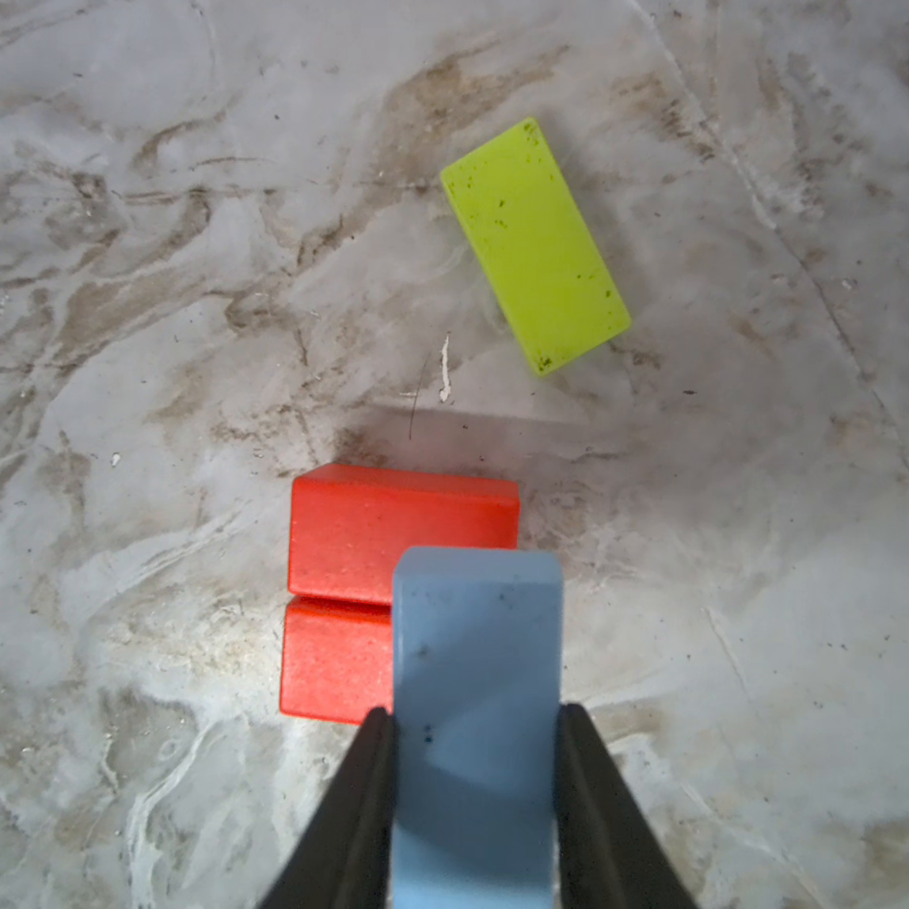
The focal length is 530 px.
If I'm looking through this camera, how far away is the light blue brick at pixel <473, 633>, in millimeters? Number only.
88

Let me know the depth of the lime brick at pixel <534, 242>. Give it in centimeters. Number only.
14.6

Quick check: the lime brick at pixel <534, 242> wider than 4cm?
no

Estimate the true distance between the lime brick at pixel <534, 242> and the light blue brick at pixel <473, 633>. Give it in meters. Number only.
0.100

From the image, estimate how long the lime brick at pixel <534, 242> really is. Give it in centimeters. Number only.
6.0

